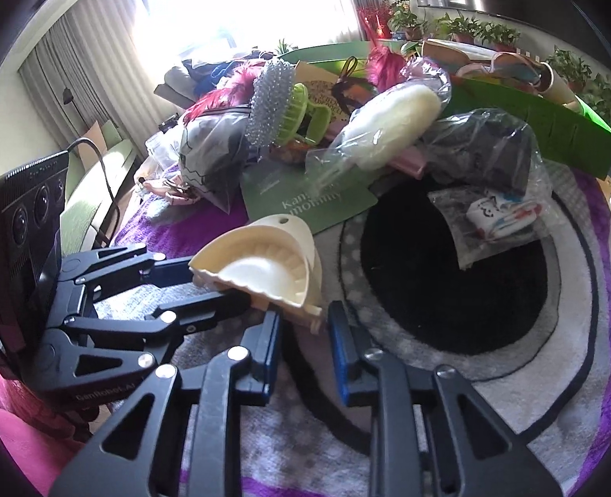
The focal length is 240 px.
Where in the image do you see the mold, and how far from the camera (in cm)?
(265, 263), 12.8 cm

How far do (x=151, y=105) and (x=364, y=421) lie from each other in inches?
104.41

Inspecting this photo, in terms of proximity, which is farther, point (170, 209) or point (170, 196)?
point (170, 209)

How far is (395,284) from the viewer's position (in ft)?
0.394

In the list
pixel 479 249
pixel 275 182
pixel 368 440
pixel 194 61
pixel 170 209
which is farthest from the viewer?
pixel 194 61

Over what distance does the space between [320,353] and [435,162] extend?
0.128 metres

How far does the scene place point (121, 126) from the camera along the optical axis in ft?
5.345

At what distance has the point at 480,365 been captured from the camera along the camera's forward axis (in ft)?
0.263

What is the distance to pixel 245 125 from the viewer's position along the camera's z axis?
0.165m

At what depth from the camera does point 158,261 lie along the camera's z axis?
134 mm

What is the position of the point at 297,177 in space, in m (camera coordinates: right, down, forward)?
(-0.006, -0.056, 0.184)

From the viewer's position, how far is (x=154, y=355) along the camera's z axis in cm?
7.7

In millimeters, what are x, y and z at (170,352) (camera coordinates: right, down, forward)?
(-61, 47, 88)

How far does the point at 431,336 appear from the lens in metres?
0.098

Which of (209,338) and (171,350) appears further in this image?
(209,338)

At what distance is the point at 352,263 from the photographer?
0.135 m

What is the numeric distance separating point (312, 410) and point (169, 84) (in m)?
1.821

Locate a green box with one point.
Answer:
(539,122)

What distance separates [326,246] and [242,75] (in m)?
0.169
